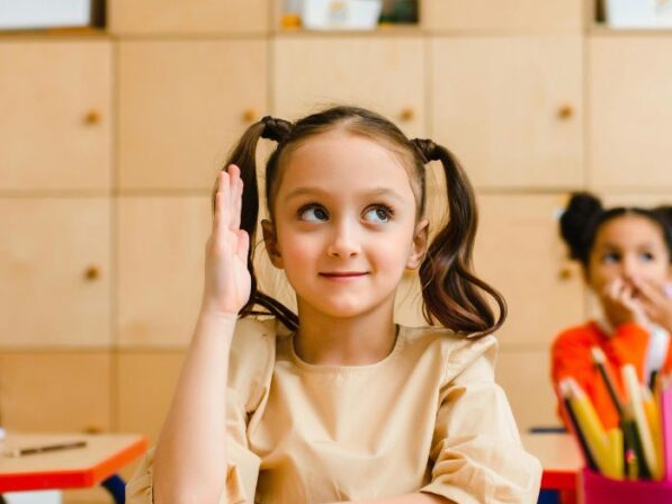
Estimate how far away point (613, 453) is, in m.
0.657
